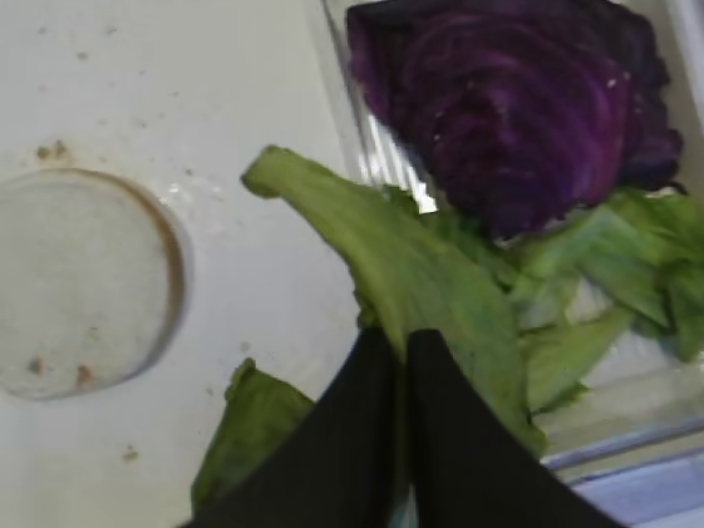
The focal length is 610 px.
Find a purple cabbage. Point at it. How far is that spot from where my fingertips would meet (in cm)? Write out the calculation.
Where the fingertips would meet: at (401, 377), depth ≈ 11.9 cm
Purple cabbage: at (520, 82), depth ≈ 22.2 cm
Forward = object depth − fingertip depth = 22.2 − 11.9 = 10.3 cm
Right of the fingertips ≈ 4.3 cm
Down from the fingertips ≈ -7.9 cm
Total distance = √(forward² + right² + down²) = √(10.3² + 4.3² + (-7.9)²) = 13.7 cm
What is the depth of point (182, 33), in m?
0.26
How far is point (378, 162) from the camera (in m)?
0.26
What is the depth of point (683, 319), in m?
0.24
